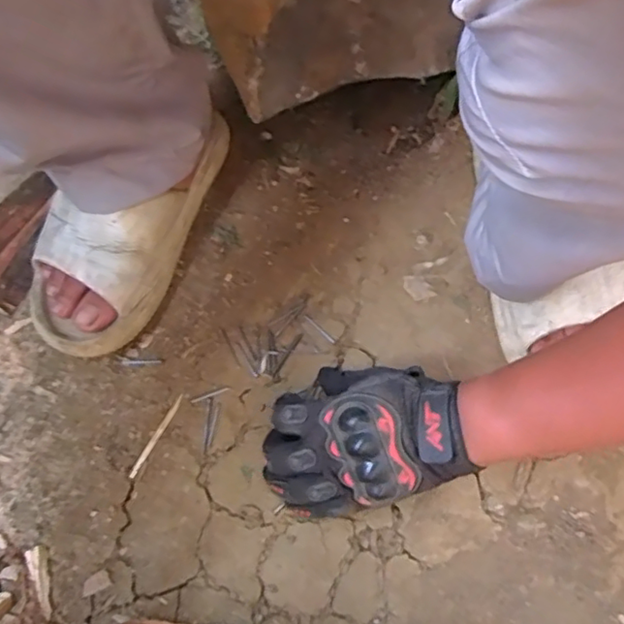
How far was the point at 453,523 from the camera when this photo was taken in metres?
0.505

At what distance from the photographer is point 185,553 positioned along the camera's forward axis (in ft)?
1.660

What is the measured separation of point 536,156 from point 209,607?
44.4cm

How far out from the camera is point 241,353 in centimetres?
56.1

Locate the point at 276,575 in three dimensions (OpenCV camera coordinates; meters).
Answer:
(-0.029, 0.218, 0.497)

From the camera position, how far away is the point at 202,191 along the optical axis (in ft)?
1.993

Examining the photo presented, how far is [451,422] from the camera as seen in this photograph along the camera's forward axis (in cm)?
42.3

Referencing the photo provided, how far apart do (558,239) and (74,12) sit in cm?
28.6

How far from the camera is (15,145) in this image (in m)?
0.399

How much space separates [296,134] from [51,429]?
1.256ft

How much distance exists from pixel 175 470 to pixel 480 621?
28.1 cm

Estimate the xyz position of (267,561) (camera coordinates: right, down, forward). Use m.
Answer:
(-0.037, 0.208, 0.501)

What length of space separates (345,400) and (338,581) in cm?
15.9

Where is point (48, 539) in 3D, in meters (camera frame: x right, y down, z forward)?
(-0.226, 0.195, 0.516)

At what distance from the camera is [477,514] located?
507 millimetres

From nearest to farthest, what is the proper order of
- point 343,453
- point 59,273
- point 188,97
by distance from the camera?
point 343,453
point 188,97
point 59,273

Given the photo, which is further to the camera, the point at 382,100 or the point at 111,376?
the point at 382,100

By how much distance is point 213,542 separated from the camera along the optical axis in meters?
0.505

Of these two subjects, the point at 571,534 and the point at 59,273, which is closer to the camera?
the point at 571,534

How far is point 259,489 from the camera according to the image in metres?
0.519

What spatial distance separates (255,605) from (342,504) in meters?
0.115

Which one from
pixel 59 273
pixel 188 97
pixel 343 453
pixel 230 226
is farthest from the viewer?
pixel 230 226
